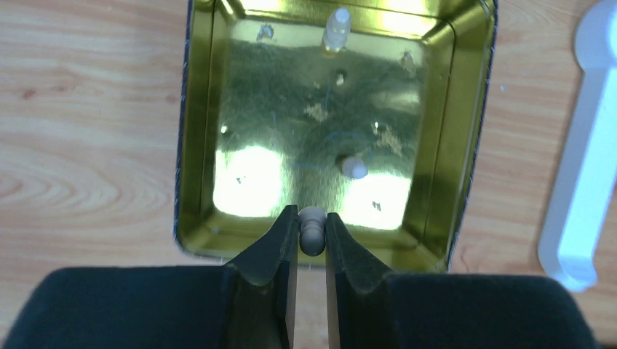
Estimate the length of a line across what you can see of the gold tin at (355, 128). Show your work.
Physical size ≈ 17.4 cm
Endpoints: (181, 117), (478, 137)
Size in pixels = √((478 − 181)² + (137 − 117)²) = 298 px
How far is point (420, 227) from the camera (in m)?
0.237
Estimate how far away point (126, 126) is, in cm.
22.1
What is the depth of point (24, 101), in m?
0.215
